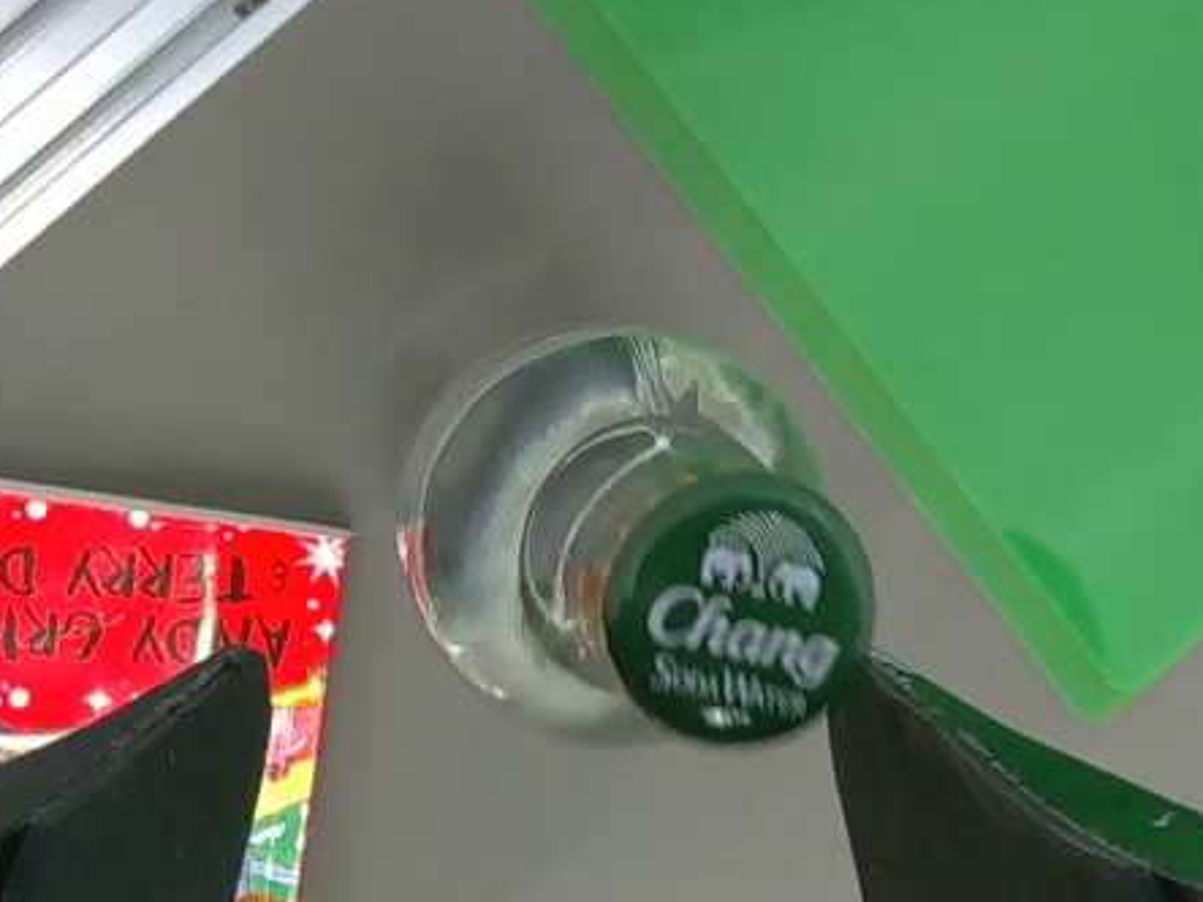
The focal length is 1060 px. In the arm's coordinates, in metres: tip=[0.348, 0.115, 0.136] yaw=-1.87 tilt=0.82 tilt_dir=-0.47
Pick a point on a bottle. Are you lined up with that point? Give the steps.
Bottle: at (628, 558)
Spot straight below the gripper: (544, 670)
Gap right in the image: about -0.001 m
Gap up in the image: about 0.021 m
Image right, in the arm's axes = (cos(yaw), sin(yaw)) = (cos(-1.87), sin(-1.87)) = (-0.295, -0.956)
Image up, in the arm's axes = (-sin(yaw), cos(yaw)) = (0.956, -0.295)
Move = gap right * image right + gap up * image up = -0.001 * (-0.295, -0.956) + 0.021 * (0.956, -0.295) = (0.020, -0.005) m
Target = tip + move = (0.348, 0.115) + (0.020, -0.005) = (0.368, 0.110) m
Length of the move = sqrt(0.020^2 + (-0.005)^2) = 0.021 m
Lined up (within 0.02 m)? 0.021 >= 0.02, so no
